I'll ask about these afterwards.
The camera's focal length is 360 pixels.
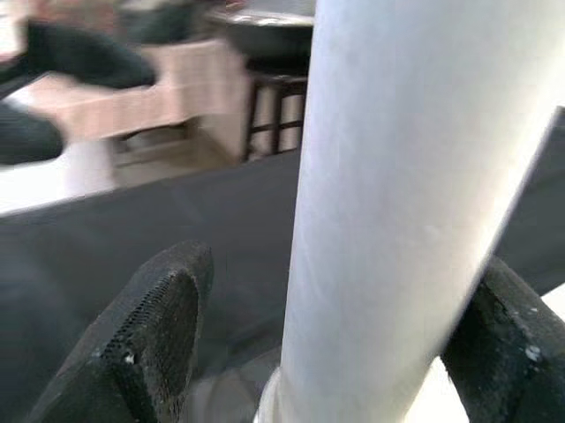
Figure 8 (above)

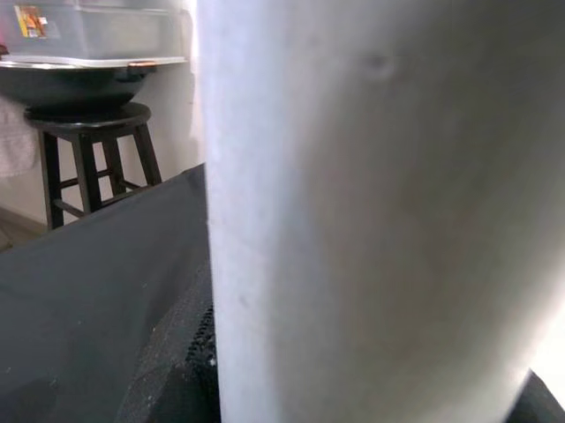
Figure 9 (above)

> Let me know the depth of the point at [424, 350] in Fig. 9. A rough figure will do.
It's about 0.06 m away.
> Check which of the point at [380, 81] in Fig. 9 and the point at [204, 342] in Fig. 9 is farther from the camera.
The point at [204, 342] in Fig. 9 is further.
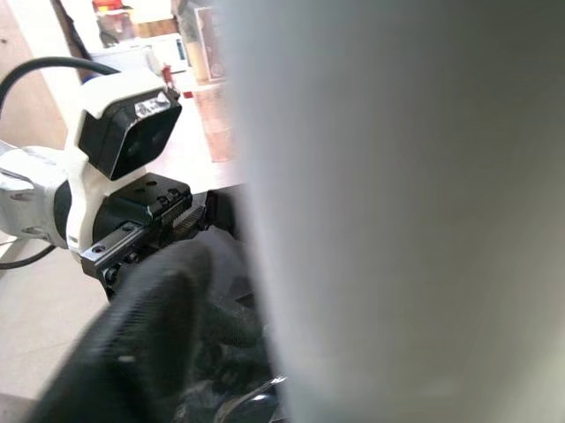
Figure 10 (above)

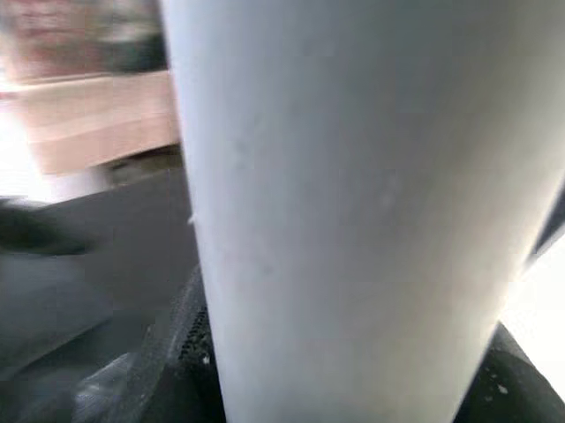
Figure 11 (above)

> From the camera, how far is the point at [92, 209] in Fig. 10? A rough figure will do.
0.18 m from the camera.
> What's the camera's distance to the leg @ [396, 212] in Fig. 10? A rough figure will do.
That's 0.05 m.
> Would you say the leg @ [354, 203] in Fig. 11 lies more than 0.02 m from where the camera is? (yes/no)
Yes.
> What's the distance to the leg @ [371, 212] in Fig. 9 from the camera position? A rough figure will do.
I'd estimate 0.05 m.
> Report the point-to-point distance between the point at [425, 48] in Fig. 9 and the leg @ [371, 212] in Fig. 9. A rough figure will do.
~0.02 m
